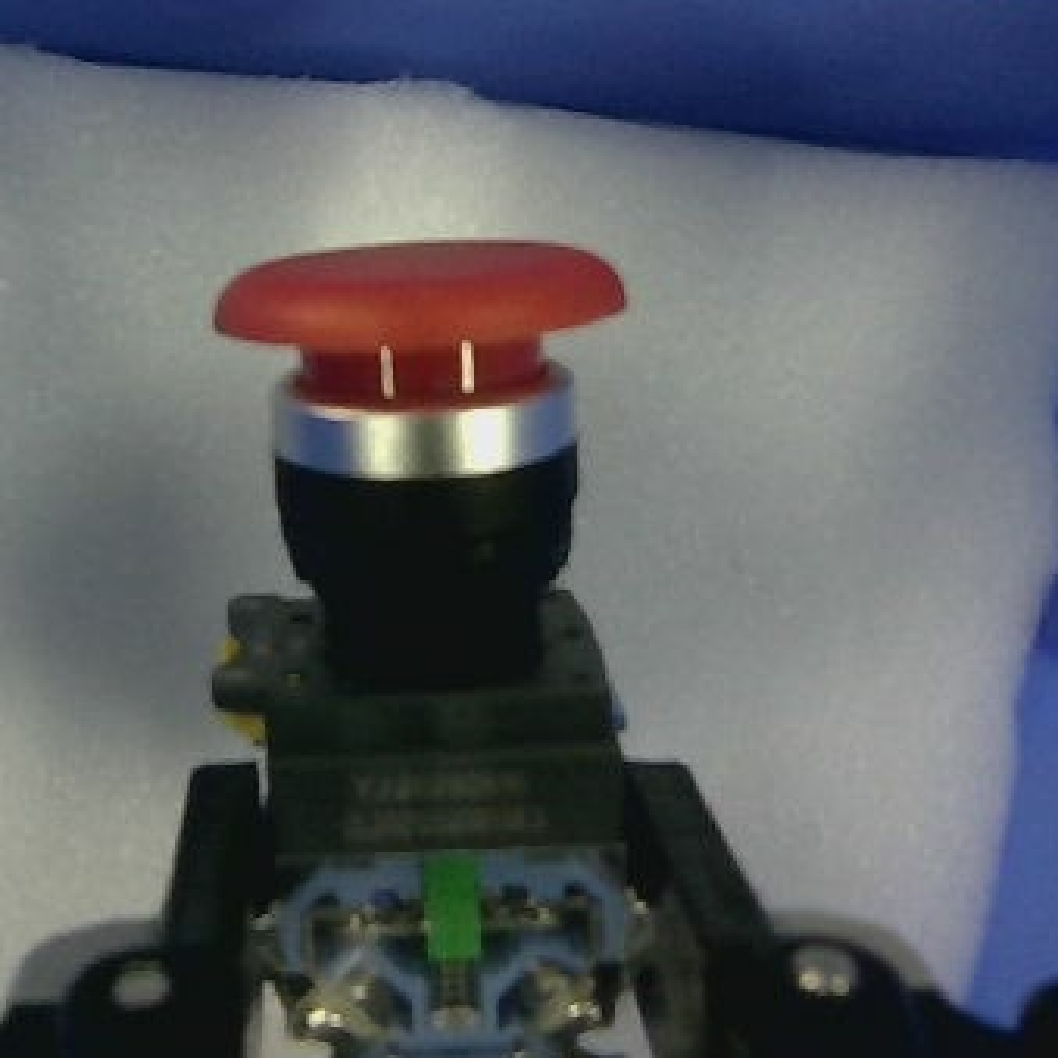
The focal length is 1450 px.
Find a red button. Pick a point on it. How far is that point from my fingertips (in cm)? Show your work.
Where the fingertips would meet: pixel (437, 847), depth ≈ 16.0 cm
Red button: pixel (410, 323), depth ≈ 12.9 cm
Forward = object depth - fingertip depth = 12.9 - 16.0 = -3.1 cm
Right of the fingertips ≈ -0.5 cm
Down from the fingertips ≈ -5.8 cm
Distance = sqrt(forward^2 + right^2 + down^2) = sqrt((-3.1)^2 + (-0.5)^2 + (-5.8)^2) = 6.6 cm
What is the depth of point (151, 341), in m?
0.177
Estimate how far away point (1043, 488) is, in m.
0.188
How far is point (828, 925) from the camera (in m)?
0.121
